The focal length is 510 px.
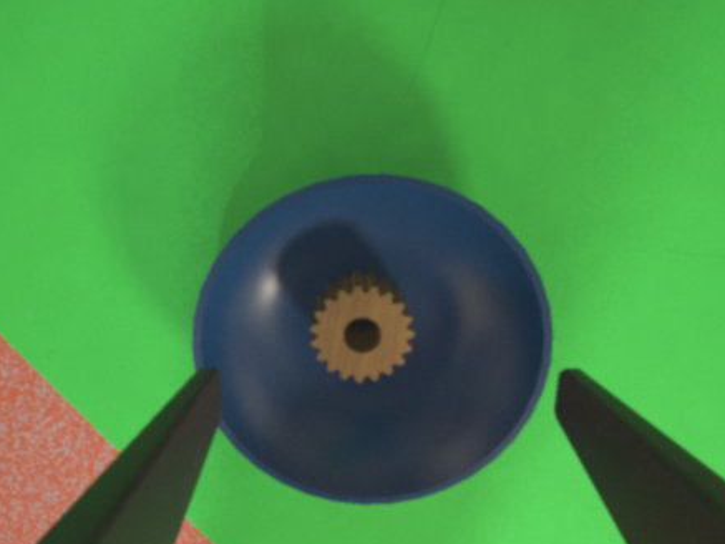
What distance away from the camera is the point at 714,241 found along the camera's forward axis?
19.2 centimetres

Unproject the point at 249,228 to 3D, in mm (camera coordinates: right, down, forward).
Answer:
(-35, -14, 159)

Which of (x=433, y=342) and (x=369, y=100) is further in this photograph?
(x=433, y=342)

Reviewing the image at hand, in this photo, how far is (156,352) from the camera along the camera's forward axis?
201mm

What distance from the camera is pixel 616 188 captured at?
0.186m

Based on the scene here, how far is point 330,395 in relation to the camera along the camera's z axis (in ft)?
0.666

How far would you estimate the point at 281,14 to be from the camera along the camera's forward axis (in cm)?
16.6

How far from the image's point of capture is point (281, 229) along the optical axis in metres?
0.171

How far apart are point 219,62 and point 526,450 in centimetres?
19.3

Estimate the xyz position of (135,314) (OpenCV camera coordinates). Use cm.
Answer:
(-8.8, 1.6, 19.6)

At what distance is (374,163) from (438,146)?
24 millimetres

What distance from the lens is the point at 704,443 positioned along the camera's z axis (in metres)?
0.218

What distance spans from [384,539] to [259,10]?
8.64 inches

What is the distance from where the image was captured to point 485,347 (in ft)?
0.630
